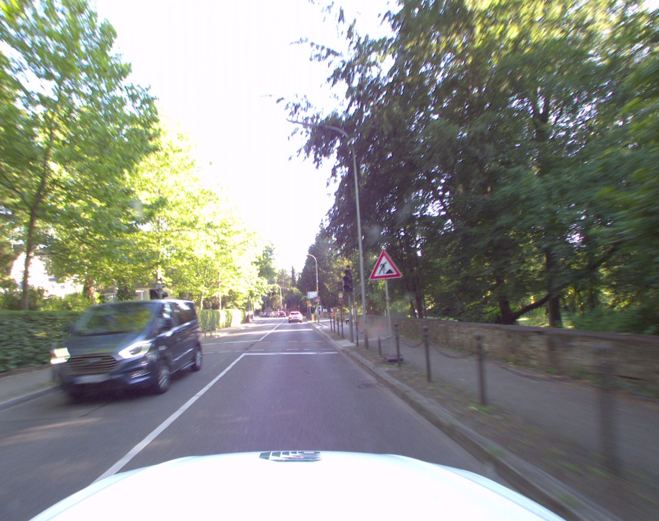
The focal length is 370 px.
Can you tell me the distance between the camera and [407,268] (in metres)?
28.8

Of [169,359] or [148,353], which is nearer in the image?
[148,353]

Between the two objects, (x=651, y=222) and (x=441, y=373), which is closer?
(x=651, y=222)

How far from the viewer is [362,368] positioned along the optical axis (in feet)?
32.6

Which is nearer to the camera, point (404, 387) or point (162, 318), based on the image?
point (404, 387)

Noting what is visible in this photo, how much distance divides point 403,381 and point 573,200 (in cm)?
734

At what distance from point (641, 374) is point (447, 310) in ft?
41.6

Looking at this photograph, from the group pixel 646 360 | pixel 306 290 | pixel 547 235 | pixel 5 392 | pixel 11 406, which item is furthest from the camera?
pixel 306 290

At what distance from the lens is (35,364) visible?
9938mm

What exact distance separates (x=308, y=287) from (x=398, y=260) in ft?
168

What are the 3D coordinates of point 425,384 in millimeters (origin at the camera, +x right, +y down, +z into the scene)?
(1764, 2292, 6994)

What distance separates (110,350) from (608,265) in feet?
41.9

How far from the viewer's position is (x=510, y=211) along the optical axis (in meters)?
13.5

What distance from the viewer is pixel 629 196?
7.11m

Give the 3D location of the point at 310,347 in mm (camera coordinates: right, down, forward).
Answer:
(-900, 3765, 16026)

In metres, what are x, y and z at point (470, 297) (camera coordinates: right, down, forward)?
(5.42, 1.49, 15.33)

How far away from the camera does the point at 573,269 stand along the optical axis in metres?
12.3

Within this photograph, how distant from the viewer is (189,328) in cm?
915

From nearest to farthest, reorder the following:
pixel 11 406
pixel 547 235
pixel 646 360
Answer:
1. pixel 646 360
2. pixel 11 406
3. pixel 547 235

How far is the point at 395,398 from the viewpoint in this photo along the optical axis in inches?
258

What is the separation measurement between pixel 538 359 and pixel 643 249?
2.53 metres

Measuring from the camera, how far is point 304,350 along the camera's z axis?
1481 centimetres

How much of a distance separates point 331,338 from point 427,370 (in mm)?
11844
